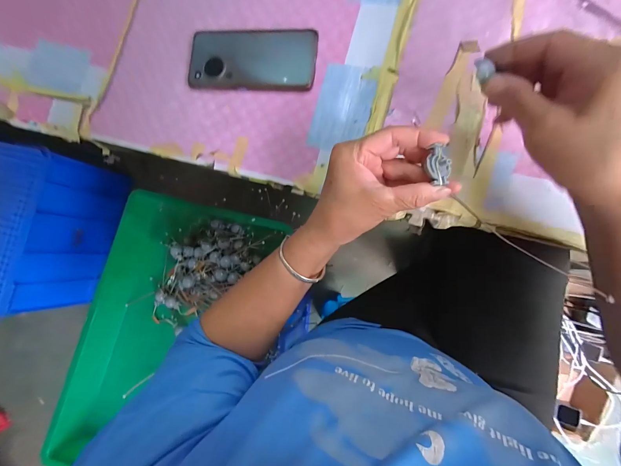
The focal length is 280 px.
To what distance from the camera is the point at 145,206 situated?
1.962 feet

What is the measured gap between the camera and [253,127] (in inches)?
14.09

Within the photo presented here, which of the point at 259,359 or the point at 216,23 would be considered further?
the point at 216,23

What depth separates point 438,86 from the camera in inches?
12.58

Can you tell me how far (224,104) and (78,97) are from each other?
218 millimetres

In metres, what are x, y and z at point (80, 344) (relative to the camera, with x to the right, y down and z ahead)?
(-0.453, 0.220, 0.545)

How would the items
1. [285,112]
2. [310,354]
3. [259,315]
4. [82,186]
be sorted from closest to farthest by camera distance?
[310,354], [259,315], [285,112], [82,186]

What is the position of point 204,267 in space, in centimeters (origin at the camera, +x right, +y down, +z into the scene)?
(-22.1, 7.1, 57.8)

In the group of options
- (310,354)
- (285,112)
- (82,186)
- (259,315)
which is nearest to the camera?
(310,354)

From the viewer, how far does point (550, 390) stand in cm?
37.9

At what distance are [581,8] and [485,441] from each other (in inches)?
17.68

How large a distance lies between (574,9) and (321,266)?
401 mm

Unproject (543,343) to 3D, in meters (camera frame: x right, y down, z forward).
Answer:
(0.330, 0.157, 0.390)

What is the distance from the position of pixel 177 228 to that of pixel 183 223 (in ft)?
0.05

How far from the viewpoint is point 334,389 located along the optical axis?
0.23 meters

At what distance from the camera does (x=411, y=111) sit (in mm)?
323

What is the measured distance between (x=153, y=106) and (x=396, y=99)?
12.75 inches

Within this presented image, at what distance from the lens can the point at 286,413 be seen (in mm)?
195

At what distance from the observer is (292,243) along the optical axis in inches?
11.53

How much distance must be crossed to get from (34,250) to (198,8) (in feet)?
3.28

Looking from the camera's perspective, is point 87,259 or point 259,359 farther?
point 87,259

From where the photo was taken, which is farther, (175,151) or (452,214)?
(175,151)

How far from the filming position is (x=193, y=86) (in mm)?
367
